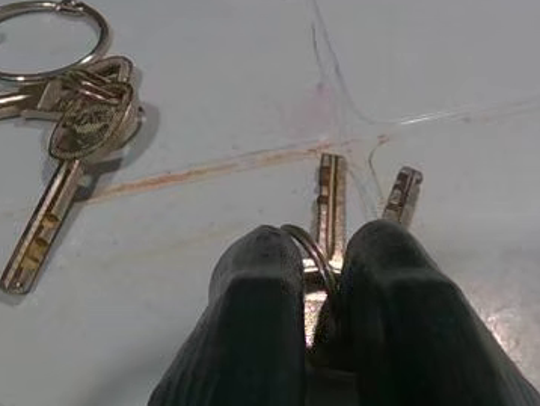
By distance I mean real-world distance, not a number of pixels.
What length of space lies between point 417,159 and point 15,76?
0.339 feet

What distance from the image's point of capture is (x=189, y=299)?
116 mm

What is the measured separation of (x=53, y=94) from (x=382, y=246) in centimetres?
9.7

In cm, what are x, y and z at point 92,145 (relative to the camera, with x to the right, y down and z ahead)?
(-3.8, -1.2, 13.3)

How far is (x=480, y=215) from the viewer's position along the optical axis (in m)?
0.129

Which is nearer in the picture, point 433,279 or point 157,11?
point 433,279

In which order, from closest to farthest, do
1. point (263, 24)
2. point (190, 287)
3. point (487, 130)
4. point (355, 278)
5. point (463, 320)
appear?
point (463, 320) < point (355, 278) < point (190, 287) < point (487, 130) < point (263, 24)

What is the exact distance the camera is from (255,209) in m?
0.132

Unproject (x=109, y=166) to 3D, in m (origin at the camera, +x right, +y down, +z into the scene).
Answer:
(-0.037, -0.008, 0.141)

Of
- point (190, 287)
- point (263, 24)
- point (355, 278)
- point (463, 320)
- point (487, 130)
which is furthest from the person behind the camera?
point (263, 24)

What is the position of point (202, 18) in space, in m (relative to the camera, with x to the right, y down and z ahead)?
(-0.020, -0.054, 0.183)

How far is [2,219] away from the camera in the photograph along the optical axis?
13.1 cm

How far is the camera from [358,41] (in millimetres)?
175

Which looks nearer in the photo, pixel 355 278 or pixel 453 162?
pixel 355 278

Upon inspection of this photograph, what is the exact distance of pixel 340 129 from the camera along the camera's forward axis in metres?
0.148

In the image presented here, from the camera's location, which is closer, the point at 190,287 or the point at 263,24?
the point at 190,287

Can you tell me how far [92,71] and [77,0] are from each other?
1.73 inches

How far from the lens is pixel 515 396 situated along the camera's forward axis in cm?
6.3

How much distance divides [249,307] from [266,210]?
59 mm

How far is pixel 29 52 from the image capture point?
0.171 meters

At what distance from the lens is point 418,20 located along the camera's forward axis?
7.15 inches

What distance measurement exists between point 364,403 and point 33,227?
0.077 metres

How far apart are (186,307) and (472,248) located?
5.8cm
